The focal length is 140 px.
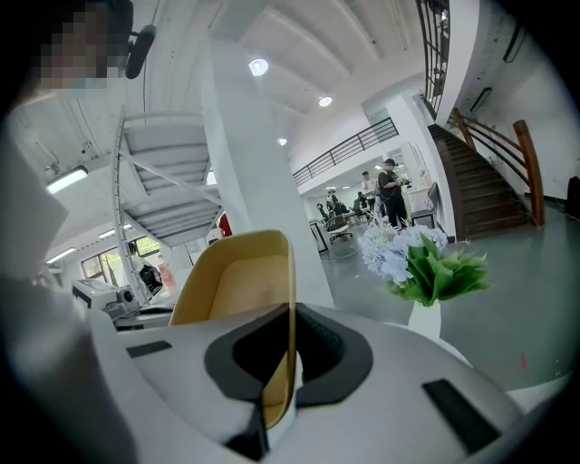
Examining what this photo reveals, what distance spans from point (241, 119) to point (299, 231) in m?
0.487

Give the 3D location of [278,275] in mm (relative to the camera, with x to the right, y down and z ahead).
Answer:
(-16, 48, 154)

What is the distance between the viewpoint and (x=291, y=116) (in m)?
4.030

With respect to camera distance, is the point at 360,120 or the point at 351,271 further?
the point at 360,120

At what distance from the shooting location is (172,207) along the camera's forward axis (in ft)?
1.980

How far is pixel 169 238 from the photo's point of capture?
1.164 metres

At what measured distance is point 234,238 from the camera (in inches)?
6.22

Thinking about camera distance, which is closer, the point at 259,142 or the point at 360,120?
the point at 259,142

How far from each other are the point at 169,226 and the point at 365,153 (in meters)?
5.221

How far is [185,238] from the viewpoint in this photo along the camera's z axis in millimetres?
1464

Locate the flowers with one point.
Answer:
(425, 264)

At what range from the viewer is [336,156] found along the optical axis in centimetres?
451.4

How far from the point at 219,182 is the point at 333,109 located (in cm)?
570.0

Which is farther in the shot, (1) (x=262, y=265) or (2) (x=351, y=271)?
(2) (x=351, y=271)

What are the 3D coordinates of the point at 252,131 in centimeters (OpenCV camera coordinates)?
(-14.9, -38.3, 43.2)

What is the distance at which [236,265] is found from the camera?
0.168 m

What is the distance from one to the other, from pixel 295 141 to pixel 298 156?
62.8 centimetres

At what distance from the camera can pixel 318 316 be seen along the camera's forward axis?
7.7 cm
